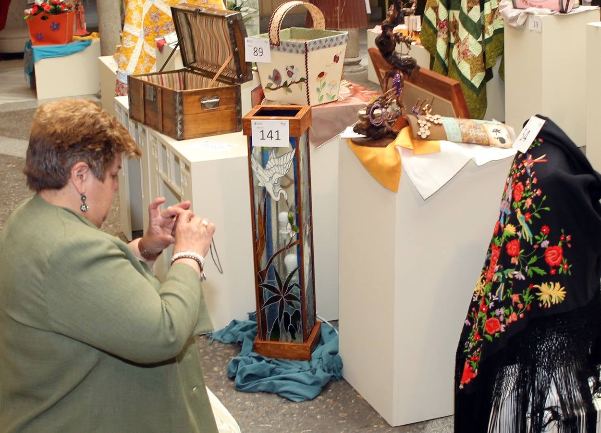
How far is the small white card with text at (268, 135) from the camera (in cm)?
298.2
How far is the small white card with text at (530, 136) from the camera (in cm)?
197.1
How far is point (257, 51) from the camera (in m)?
3.381
